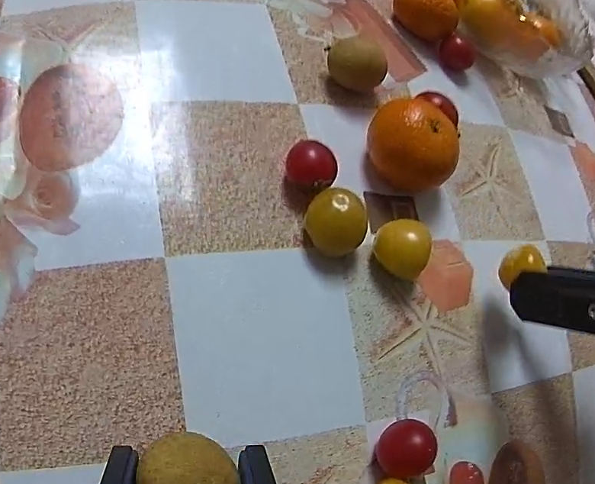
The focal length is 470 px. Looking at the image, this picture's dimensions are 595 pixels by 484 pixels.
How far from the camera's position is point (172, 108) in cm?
17.9

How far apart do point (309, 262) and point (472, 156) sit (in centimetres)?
11.4

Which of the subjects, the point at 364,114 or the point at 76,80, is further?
the point at 364,114

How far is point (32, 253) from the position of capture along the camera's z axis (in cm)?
14.1

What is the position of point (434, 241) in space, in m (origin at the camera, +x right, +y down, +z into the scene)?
(0.059, -0.002, 0.197)

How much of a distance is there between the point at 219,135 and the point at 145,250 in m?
0.06

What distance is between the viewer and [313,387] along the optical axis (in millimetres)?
157

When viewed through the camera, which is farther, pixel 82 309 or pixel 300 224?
pixel 300 224

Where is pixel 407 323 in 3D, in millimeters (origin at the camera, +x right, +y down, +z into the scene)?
(43, 30, 179)

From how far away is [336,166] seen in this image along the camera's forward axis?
176 mm

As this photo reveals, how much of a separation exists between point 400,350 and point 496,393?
0.05 m

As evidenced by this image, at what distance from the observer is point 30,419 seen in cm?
12.2

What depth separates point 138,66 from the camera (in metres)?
0.18

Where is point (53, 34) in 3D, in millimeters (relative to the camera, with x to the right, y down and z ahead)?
(-100, -98, 176)

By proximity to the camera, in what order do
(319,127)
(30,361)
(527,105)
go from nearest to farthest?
(30,361) < (319,127) < (527,105)

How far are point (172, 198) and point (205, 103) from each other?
4.7cm

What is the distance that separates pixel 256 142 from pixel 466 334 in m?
0.12

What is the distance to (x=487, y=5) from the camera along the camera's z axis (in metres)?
0.22

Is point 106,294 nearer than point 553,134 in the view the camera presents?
Yes

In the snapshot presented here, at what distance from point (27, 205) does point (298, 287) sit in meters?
0.10

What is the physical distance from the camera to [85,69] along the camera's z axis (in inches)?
6.84

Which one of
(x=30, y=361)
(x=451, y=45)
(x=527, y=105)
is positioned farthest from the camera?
(x=527, y=105)

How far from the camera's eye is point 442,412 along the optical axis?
6.75 inches
